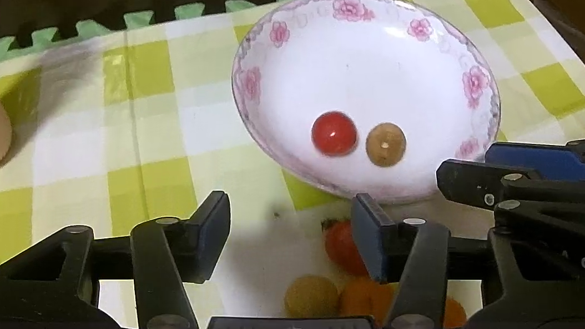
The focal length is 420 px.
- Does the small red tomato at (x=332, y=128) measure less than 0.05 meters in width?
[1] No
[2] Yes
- 2
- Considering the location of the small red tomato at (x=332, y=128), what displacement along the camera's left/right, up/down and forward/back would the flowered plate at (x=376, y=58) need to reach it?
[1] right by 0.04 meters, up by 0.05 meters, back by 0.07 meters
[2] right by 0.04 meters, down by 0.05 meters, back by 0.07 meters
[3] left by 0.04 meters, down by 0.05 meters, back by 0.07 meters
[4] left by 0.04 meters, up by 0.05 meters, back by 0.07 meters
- 3
